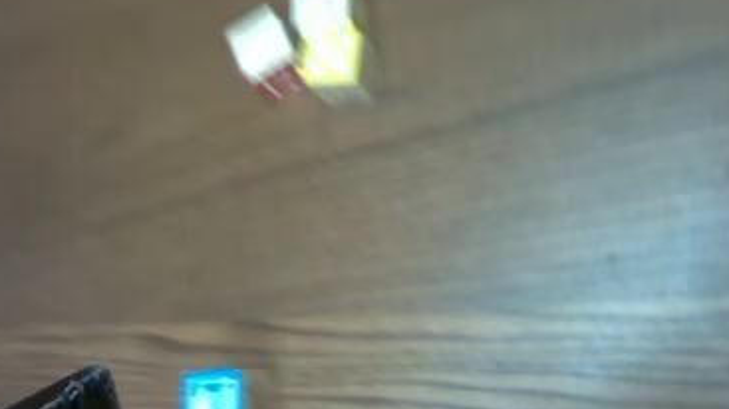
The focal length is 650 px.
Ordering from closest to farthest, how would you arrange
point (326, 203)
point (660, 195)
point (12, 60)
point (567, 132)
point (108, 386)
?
point (108, 386) < point (660, 195) < point (567, 132) < point (326, 203) < point (12, 60)

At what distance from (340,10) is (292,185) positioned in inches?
3.83

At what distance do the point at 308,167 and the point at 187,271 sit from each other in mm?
90

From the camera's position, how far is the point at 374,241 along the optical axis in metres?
0.33

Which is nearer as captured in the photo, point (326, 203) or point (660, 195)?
point (660, 195)

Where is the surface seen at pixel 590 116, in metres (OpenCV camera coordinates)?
(0.110, -0.043, 0.302)

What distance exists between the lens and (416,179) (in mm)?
330

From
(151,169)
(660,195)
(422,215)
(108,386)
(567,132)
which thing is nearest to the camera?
(108,386)

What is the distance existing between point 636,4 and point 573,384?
0.18m

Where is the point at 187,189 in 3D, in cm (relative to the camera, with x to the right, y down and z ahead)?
(-10.1, -0.9, 38.5)

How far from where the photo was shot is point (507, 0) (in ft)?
1.09

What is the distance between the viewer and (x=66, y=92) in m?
0.44

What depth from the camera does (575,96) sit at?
0.31m

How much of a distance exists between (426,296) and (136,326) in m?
0.17

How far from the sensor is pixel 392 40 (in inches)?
13.97

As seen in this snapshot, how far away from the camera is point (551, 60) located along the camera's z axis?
0.32m

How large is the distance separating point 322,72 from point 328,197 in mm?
66

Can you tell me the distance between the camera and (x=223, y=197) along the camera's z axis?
374 millimetres

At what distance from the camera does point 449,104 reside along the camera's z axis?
0.33 metres

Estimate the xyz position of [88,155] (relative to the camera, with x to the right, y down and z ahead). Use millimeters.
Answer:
(-172, -31, 421)

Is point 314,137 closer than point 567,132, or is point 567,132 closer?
point 567,132

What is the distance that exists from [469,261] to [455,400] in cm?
6.4

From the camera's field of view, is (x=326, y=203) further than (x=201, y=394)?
Yes
